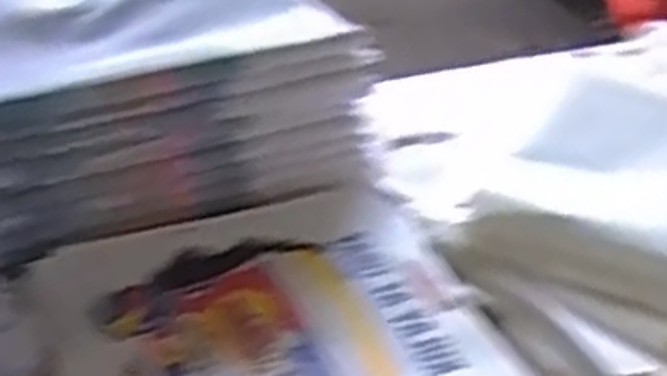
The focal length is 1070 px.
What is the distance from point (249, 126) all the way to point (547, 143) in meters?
0.35

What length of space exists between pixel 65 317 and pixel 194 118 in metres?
0.26

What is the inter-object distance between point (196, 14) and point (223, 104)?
14.6cm

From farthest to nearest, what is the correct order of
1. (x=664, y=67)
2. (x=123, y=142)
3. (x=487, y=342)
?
1. (x=664, y=67)
2. (x=123, y=142)
3. (x=487, y=342)

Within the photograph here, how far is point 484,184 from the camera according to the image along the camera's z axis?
1210mm

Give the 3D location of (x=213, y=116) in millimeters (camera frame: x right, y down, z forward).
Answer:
(-129, -77, 1140)

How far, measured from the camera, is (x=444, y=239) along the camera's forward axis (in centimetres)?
112.2

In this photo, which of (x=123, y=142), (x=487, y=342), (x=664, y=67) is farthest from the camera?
(x=664, y=67)

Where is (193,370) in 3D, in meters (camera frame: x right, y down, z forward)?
(-0.127, 0.164, 0.964)

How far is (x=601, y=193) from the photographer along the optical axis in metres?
1.17

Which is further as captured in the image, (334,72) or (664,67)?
(664,67)

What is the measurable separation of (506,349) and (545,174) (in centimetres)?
26.2

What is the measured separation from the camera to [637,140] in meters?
1.21

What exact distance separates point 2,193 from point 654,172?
69.3cm

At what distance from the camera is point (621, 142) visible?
120.7cm

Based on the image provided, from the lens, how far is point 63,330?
99.4cm

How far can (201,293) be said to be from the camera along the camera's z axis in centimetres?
106.0

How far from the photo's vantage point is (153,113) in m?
1.12

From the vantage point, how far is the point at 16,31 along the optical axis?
1.16 metres

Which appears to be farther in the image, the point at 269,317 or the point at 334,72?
the point at 334,72

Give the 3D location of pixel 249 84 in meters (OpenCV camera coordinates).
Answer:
(-0.091, -0.112, 1.146)

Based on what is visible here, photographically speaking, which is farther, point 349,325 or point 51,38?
point 51,38

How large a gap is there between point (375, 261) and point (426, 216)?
0.10m
